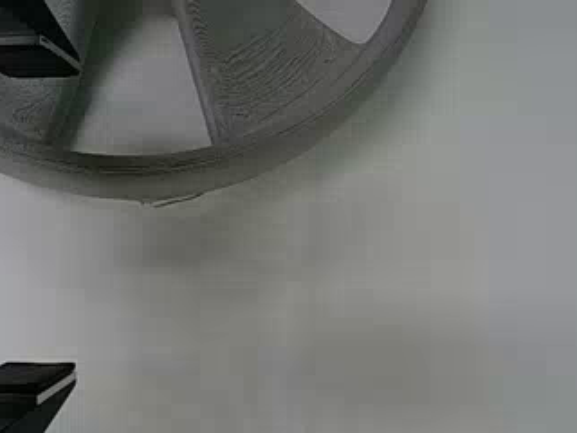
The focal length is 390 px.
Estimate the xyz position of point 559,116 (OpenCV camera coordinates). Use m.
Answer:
(0.166, -0.061, 0.247)

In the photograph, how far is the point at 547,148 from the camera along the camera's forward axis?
243 mm

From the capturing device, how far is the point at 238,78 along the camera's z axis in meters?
0.194

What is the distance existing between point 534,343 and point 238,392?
169mm

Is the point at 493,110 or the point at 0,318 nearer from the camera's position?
the point at 0,318

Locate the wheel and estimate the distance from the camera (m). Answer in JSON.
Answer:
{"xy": [262, 80], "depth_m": 0.195}

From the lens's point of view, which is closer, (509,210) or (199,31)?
(199,31)

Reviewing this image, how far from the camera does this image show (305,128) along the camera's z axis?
0.169m

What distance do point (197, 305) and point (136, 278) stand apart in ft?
0.112

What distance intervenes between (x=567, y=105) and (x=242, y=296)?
9.02 inches

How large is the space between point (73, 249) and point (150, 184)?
0.068m

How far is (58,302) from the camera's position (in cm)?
18.6

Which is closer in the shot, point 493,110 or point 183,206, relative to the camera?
point 183,206

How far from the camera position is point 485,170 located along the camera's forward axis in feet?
0.771

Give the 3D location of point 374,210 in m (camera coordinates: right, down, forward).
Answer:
(0.047, -0.003, 0.221)

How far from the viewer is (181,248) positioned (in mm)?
200

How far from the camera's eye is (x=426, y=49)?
9.41 inches

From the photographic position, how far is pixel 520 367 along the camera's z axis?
22.4 centimetres
